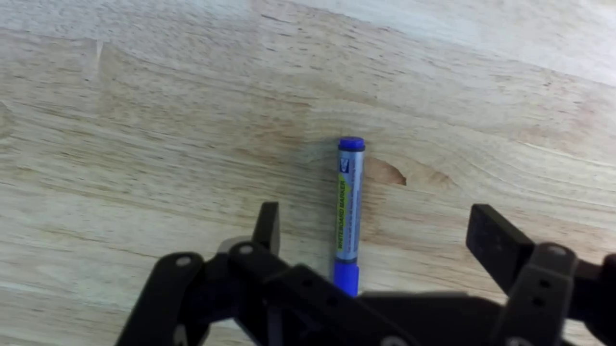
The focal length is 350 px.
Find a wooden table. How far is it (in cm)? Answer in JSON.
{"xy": [144, 125], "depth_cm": 24.4}
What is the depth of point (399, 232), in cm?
27.5
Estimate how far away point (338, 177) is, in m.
0.246
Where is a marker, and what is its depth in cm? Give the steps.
Location: (348, 211)
Edge pixels: (336, 215), (360, 216)
Span in the image = √((360 − 336)² + (216 − 215)²) = 24 px
Real span ≈ 1.7 cm
Depth = focal length × real span / span in the image = 350 × 1.7 / 24 = 24.8 cm
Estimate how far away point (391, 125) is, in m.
0.250
